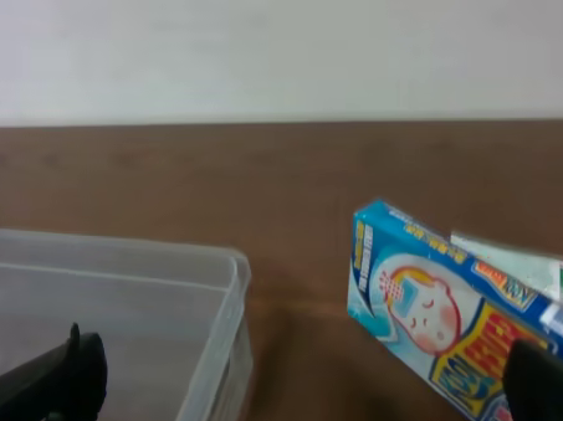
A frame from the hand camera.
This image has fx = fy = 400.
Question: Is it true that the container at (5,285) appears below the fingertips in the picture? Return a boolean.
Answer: False.

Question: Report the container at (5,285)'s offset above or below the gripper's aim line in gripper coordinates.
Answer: You'd move 0.101 m down.

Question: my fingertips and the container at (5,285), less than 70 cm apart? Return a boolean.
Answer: True

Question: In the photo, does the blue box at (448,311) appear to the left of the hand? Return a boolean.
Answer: False

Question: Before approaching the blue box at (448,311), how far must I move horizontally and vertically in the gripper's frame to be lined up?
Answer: The gripper should go 0.083 m right and 0.073 m down.

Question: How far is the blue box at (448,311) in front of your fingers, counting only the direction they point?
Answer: Around 0.120 m forward.

